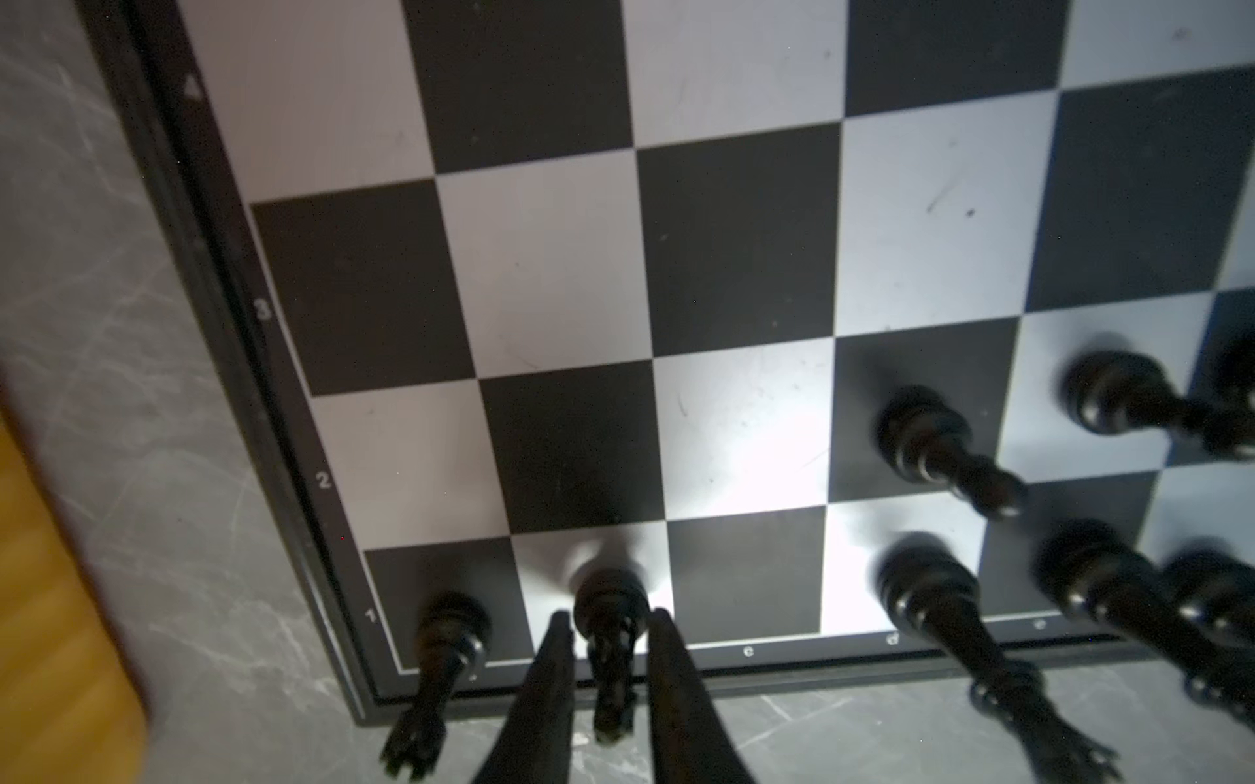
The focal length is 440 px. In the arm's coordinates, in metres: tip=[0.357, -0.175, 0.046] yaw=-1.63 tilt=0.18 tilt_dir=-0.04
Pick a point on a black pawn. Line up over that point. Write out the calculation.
Black pawn: pixel (921, 428)
Where the gripper would land: (608, 638)
Error right in the image: about 0.062 m
Error up in the image: about 0.043 m
Image right, in the arm's axes = (cos(yaw), sin(yaw)) = (cos(-1.63), sin(-1.63)) = (-0.059, -0.998)
Image up, in the arm's axes = (-sin(yaw), cos(yaw)) = (0.998, -0.059)
Move = error right * image right + error up * image up = 0.062 * (-0.059, -0.998) + 0.043 * (0.998, -0.059) = (0.039, -0.064) m
New position = tip + move = (0.357, -0.175) + (0.039, -0.064) = (0.396, -0.239) m
Length of the move = sqrt(0.039^2 + (-0.064)^2) = 0.075 m
Lined up before moving (within 0.02 m)? 0.075 >= 0.02, so no
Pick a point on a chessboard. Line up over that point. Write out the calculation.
Chessboard: pixel (590, 251)
Where the gripper would land: (608, 638)
Error right in the image: about -0.002 m
Error up in the image: about 0.074 m
Image right, in the arm's axes = (cos(yaw), sin(yaw)) = (cos(-1.63), sin(-1.63)) = (-0.059, -0.998)
Image up, in the arm's axes = (-sin(yaw), cos(yaw)) = (0.998, -0.059)
Move = error right * image right + error up * image up = -0.002 * (-0.059, -0.998) + 0.074 * (0.998, -0.059) = (0.074, -0.002) m
New position = tip + move = (0.357, -0.175) + (0.074, -0.002) = (0.431, -0.177) m
Length of the move = sqrt(0.074^2 + (-0.002)^2) = 0.074 m
Lined up before moving (within 0.02 m)? 0.074 >= 0.02, so no
